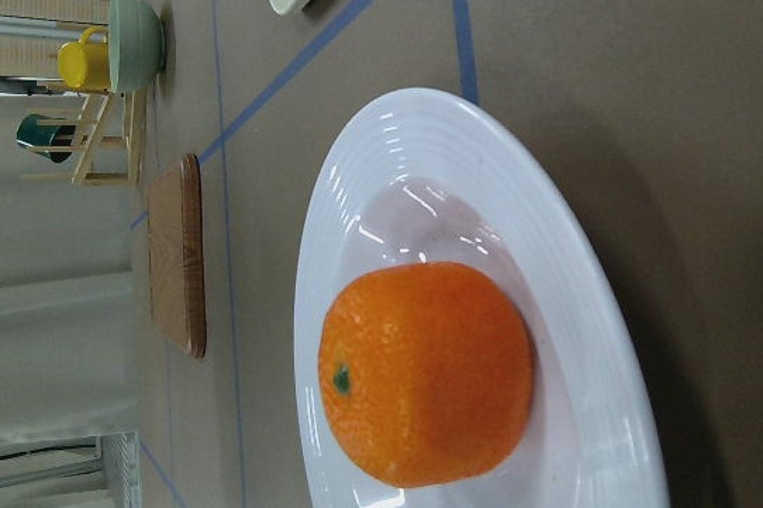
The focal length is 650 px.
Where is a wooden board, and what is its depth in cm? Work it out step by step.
Position in the image: (173, 201)
Edges: (173, 167), (179, 345)
Apparent size = √((179 - 173)² + (345 - 167)²) = 178 px
True size ≈ 20.1 cm
Distance = focal length × true size / apparent size = 650 × 20.1 / 178 = 73.4 cm
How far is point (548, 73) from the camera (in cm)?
20.6
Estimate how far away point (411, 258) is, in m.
0.255
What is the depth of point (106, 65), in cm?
97.1
